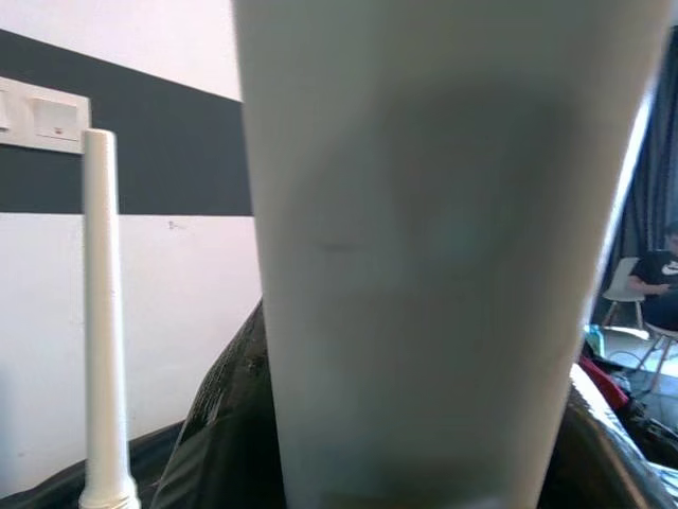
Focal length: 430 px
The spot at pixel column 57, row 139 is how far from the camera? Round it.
~51 centimetres
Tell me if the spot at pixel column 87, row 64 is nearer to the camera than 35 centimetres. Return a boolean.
False
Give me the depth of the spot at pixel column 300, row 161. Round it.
~5 centimetres
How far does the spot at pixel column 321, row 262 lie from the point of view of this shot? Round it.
~6 centimetres
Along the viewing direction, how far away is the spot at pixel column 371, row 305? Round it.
~6 centimetres
